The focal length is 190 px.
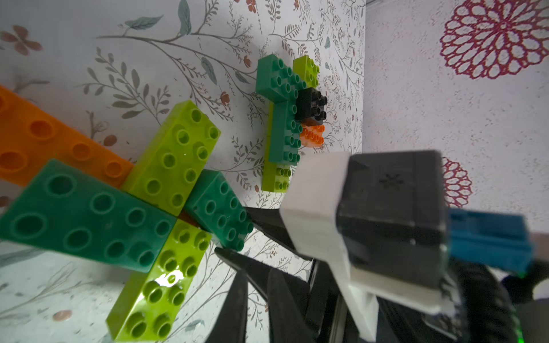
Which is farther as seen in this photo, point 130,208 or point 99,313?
point 99,313

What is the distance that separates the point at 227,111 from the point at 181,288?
0.140 metres

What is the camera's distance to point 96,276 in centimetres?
11.8

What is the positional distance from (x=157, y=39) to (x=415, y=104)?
674 mm

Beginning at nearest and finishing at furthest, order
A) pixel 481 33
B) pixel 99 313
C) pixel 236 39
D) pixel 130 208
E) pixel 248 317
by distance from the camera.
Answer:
pixel 130 208
pixel 99 313
pixel 236 39
pixel 248 317
pixel 481 33

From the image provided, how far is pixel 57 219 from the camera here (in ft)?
0.252

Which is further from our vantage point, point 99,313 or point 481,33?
point 481,33

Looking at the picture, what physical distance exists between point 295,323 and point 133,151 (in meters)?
0.132

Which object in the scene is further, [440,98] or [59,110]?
[440,98]

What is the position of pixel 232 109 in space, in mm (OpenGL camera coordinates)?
(-29, 56, -190)

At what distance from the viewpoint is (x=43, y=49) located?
0.320ft

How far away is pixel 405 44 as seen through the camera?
55.4cm

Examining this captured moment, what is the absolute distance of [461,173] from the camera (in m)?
0.509

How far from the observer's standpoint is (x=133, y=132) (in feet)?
0.423

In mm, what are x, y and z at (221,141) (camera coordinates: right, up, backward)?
(-38, 25, -183)

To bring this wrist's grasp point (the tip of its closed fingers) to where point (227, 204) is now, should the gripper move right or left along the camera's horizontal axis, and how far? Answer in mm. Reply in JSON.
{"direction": "left", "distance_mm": 24}

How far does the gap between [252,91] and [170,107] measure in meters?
0.094

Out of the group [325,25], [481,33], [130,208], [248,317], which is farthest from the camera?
[481,33]

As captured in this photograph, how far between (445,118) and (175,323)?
2.357ft

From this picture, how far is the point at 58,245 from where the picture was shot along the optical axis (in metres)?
0.077

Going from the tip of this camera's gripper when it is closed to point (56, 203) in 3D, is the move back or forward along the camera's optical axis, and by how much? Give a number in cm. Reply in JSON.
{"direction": "back", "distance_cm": 1.9}

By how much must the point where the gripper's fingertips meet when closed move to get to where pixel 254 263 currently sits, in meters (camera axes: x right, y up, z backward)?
(-0.005, -0.010, -0.038)

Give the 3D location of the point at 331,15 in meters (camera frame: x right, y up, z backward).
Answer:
(0.138, 0.284, -0.376)

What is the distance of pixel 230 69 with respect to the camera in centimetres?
18.7

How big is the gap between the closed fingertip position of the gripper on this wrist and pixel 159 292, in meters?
0.063

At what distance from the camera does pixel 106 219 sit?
89mm

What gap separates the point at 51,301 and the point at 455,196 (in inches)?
30.20
